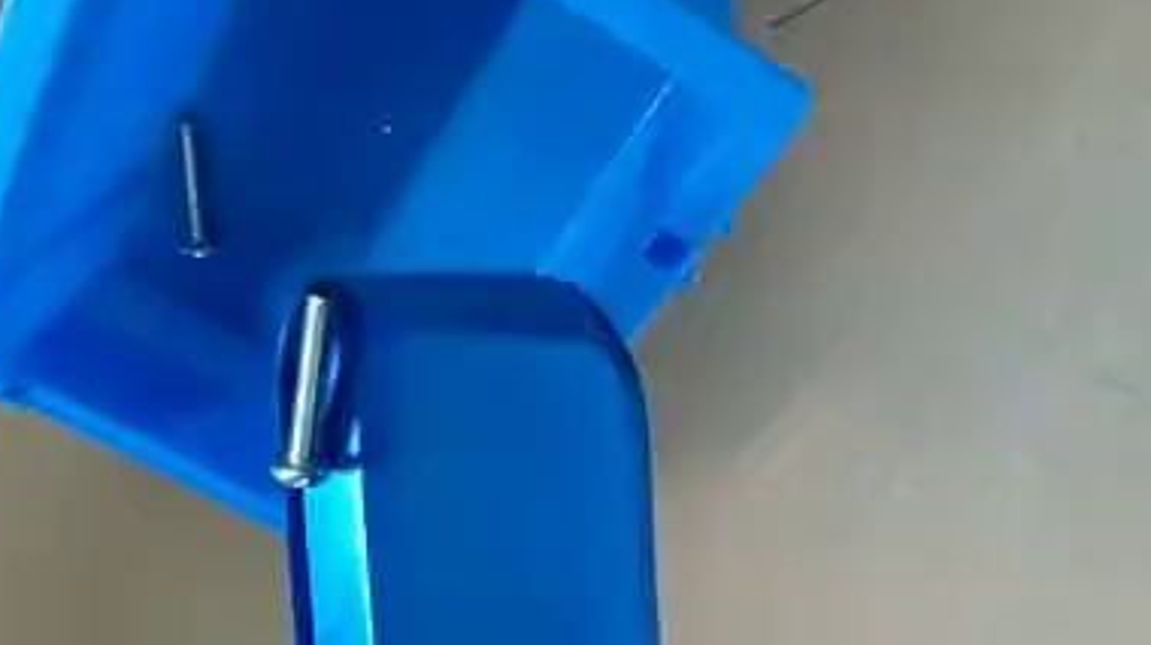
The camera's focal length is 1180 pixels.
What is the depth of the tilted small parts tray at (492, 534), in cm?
16.3
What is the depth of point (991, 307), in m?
0.284
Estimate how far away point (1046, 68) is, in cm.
25.3
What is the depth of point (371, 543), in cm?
15.2
